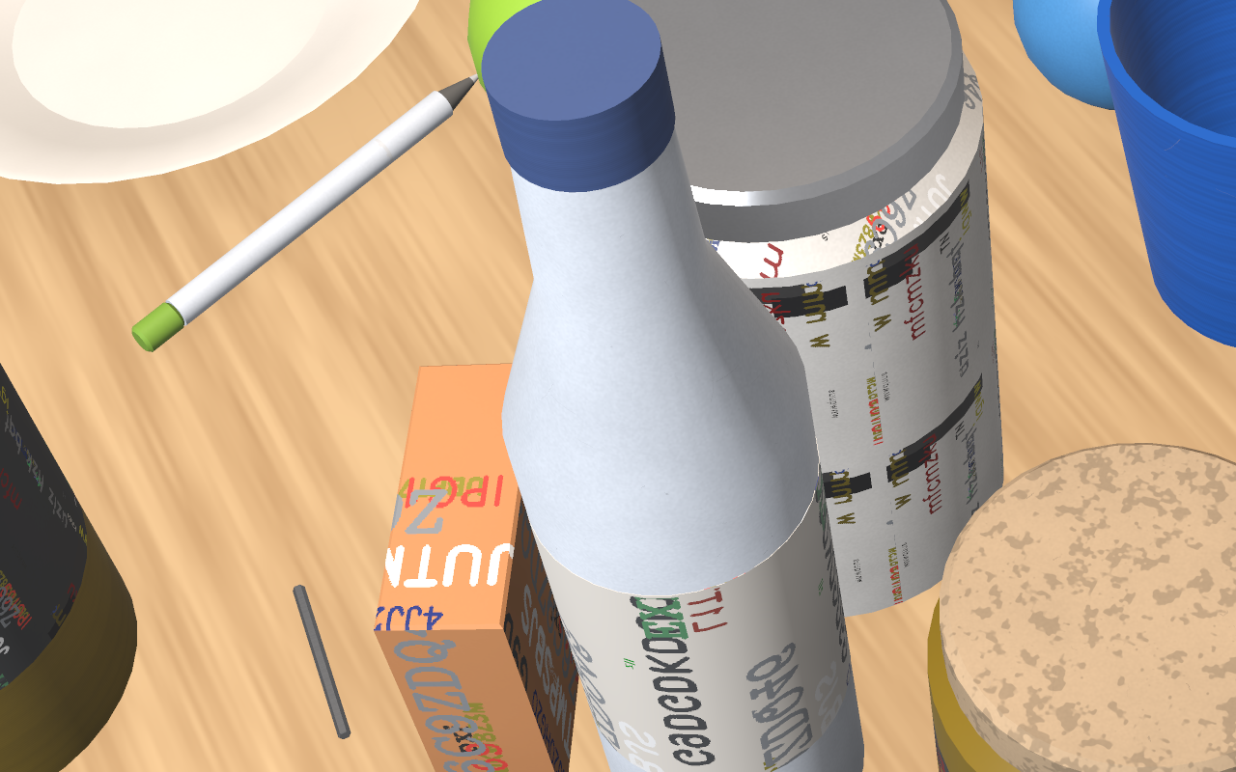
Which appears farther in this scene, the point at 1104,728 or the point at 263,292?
the point at 263,292

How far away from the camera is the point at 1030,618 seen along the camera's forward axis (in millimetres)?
477

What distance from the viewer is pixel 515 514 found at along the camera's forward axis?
534mm

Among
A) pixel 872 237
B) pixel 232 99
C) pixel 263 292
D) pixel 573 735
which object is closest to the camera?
pixel 872 237

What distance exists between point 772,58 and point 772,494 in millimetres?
98

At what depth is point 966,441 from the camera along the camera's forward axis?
0.560 meters

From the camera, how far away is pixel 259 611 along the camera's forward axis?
2.050ft

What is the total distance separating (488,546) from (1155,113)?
0.185 meters

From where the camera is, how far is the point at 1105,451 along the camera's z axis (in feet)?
1.635

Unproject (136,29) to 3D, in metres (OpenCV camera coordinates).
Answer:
(-0.153, -0.113, 0.769)

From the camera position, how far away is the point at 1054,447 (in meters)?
0.617

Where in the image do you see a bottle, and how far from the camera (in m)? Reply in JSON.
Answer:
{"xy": [660, 426], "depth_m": 0.440}

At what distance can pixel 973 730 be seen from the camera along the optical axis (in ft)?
1.579

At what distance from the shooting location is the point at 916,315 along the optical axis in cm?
51.3

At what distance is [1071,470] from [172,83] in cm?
36.0

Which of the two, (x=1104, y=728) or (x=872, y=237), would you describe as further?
(x=872, y=237)

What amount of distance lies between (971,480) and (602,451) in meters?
0.156

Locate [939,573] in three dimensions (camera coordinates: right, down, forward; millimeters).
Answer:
(78, 46, 588)
